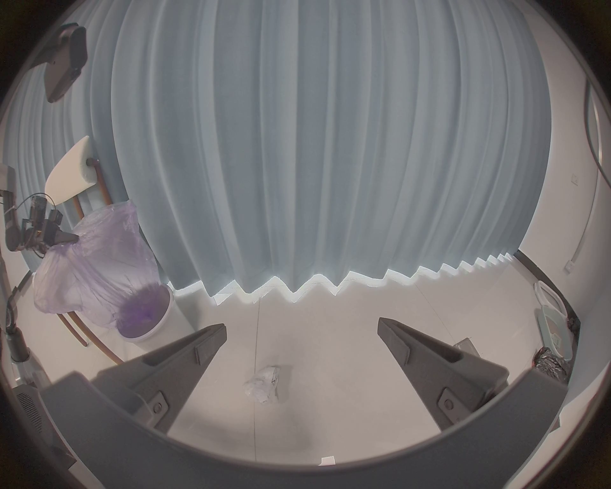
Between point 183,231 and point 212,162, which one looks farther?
point 183,231

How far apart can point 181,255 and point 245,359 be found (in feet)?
1.700

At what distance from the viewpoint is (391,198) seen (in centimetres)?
52.5

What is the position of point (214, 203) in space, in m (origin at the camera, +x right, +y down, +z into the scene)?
(-0.307, -0.141, 0.513)

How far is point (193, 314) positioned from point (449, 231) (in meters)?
1.225

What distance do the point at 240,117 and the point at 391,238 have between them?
671 millimetres

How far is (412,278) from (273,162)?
83.9 cm

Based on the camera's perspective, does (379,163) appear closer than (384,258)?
Yes

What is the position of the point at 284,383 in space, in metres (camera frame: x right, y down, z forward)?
(-0.064, 0.434, 0.425)

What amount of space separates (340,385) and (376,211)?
1.942 ft

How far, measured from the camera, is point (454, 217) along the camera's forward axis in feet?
1.903

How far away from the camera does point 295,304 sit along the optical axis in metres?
0.684

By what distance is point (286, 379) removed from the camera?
0.435m

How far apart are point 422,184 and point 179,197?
2.701ft

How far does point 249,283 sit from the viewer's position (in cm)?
65.7

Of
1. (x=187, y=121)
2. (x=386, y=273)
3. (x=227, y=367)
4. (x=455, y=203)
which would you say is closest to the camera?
(x=187, y=121)

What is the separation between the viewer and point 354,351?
50.7 cm

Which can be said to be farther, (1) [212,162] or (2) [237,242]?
(2) [237,242]

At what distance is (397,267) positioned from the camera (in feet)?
2.439

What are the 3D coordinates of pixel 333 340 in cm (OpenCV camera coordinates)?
(10.6, 34.6, 54.7)

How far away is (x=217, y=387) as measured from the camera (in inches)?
15.37

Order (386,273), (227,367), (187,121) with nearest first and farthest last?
(187,121) < (227,367) < (386,273)

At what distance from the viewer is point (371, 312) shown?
0.636 meters
